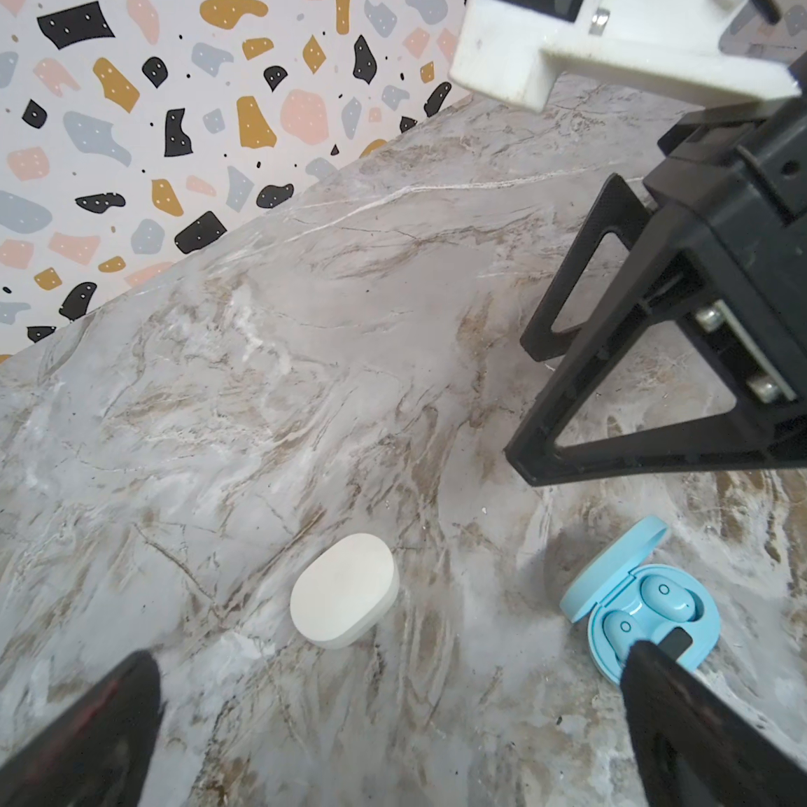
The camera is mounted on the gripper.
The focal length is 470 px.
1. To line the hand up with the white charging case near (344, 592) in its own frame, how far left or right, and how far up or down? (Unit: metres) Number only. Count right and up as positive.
[-0.023, -0.100]
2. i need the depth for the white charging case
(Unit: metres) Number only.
0.239
